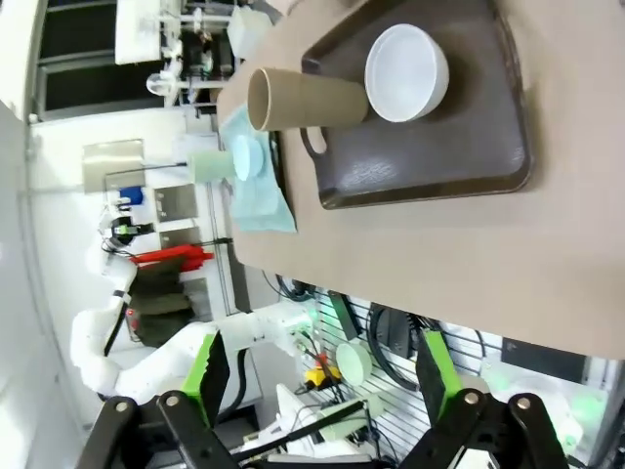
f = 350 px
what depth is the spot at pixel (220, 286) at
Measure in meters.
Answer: 4.580 meters
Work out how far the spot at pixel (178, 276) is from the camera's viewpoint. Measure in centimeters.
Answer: 416.7 centimeters
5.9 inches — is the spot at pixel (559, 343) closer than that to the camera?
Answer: No
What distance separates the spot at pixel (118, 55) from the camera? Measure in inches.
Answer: 97.2 inches
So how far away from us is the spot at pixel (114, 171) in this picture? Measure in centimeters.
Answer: 369.5 centimeters
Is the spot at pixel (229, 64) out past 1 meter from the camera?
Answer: Yes
